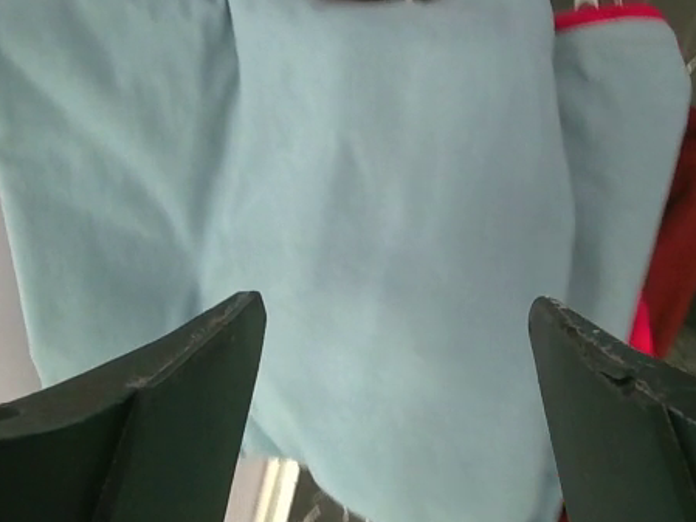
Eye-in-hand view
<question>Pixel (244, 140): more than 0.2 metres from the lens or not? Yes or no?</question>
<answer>Yes.</answer>
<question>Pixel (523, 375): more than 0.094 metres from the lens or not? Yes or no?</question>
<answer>Yes.</answer>
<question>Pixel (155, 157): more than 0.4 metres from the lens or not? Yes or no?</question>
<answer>No.</answer>
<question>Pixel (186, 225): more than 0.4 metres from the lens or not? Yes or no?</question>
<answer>No.</answer>
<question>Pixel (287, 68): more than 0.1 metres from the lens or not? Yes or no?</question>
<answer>Yes.</answer>
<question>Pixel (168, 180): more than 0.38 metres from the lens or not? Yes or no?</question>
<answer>No.</answer>
